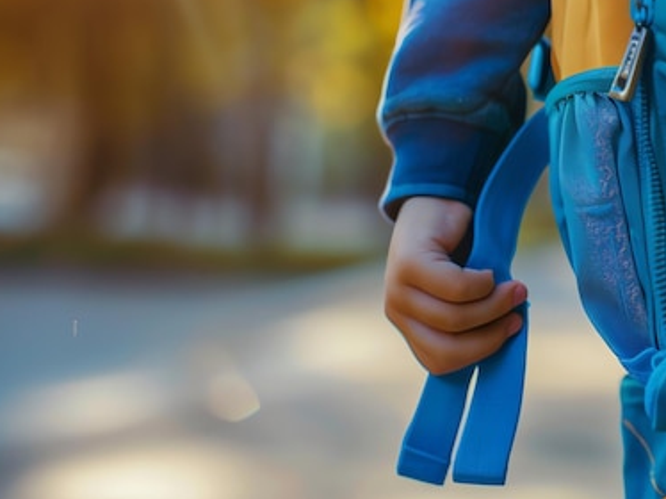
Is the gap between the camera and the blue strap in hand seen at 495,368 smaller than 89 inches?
yes
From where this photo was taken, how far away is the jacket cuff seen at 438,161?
41.8 inches
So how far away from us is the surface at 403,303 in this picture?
40.3 inches
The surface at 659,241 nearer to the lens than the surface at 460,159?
yes
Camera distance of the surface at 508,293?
39.9 inches
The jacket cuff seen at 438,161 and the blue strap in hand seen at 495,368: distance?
4.6 inches
